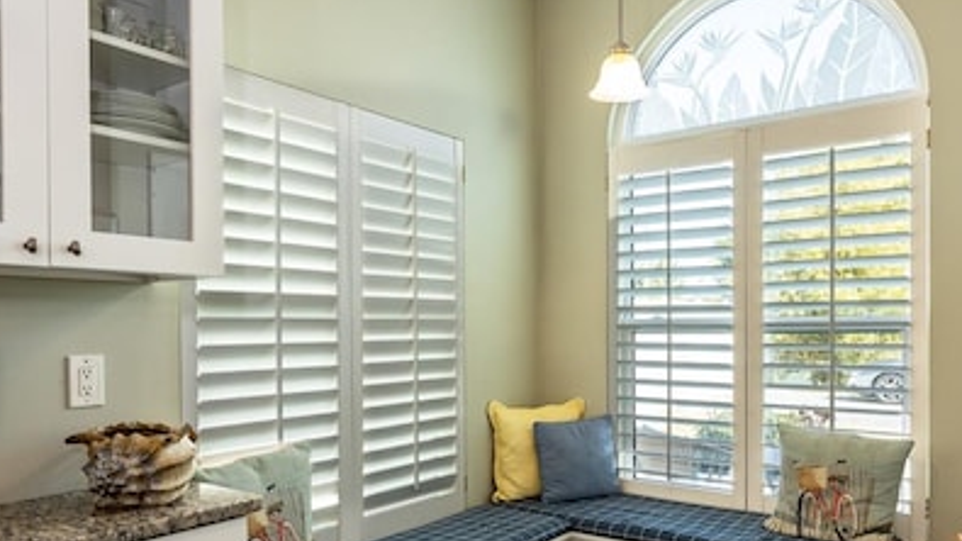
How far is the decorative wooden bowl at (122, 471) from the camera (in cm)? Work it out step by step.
Edges: (64, 442), (198, 442)
Actual size ≈ 30.1 cm
Size in the image = 198 − 64 = 134 px
Focal length ≈ 760 px
Depth = focal length × actual size / size in the image = 760 × 30.1 / 134 = 170.7 cm
